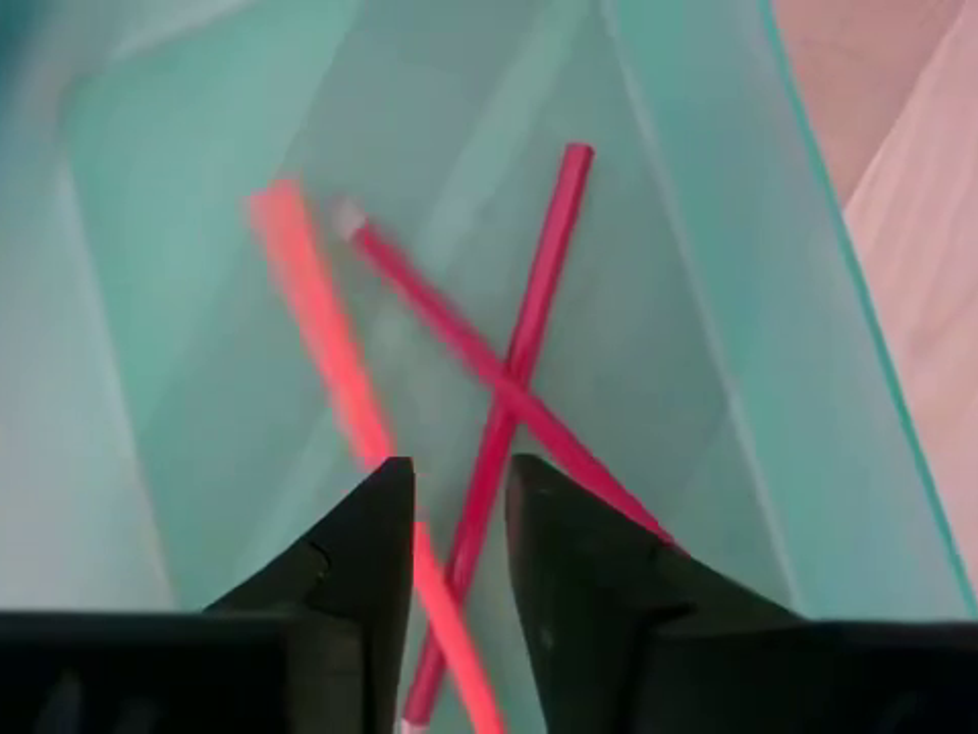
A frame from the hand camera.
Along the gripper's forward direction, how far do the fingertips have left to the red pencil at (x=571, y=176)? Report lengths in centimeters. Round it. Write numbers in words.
Nine centimetres
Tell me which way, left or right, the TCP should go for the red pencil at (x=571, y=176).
Right
